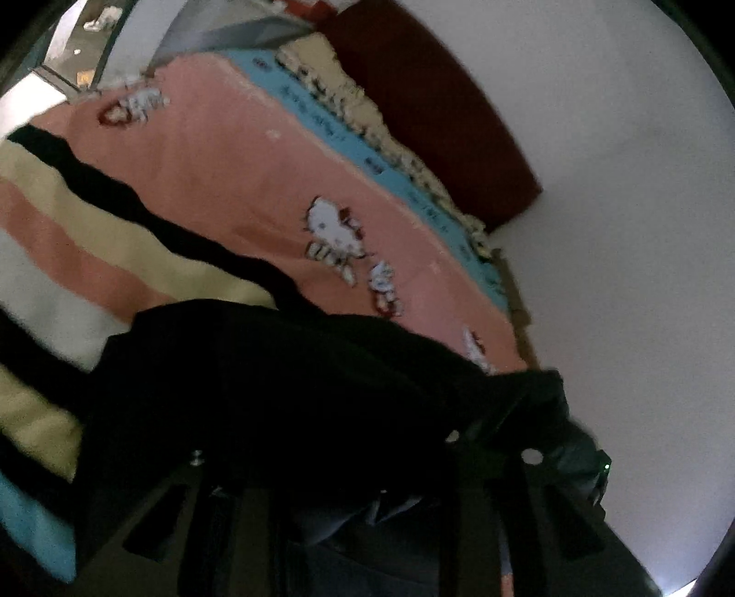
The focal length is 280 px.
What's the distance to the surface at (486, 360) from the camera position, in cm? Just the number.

80.9

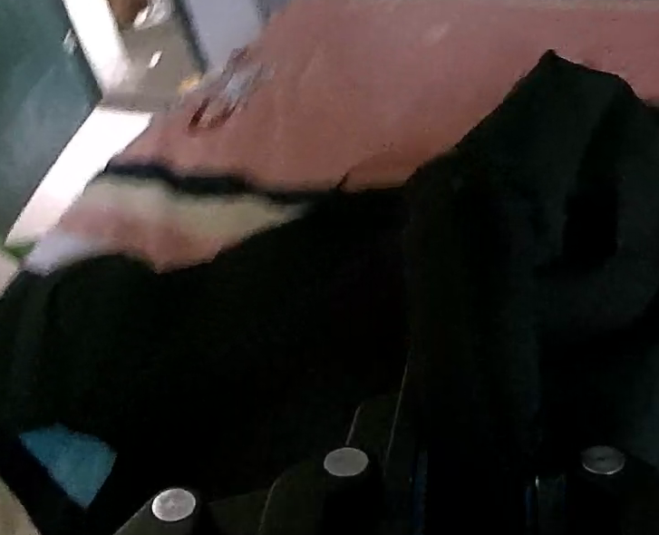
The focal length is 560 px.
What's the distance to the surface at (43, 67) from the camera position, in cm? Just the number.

168.7

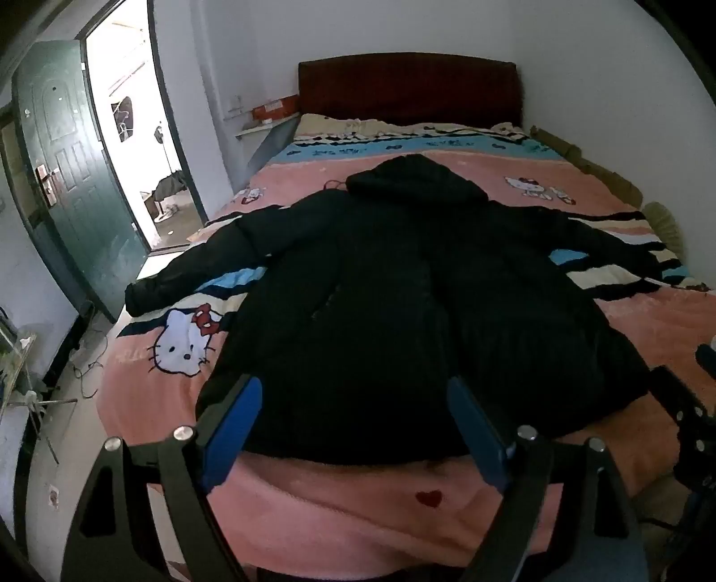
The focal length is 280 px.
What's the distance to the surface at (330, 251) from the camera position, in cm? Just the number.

45.4

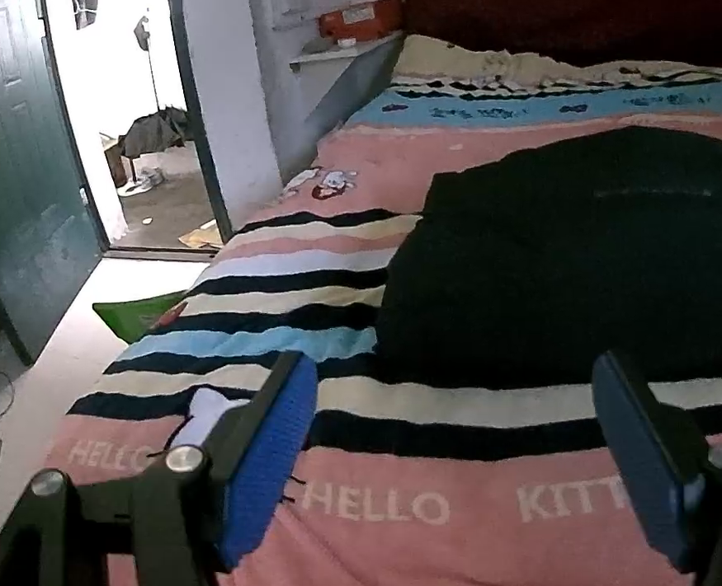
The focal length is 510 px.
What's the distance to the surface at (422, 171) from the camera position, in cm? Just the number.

91.1

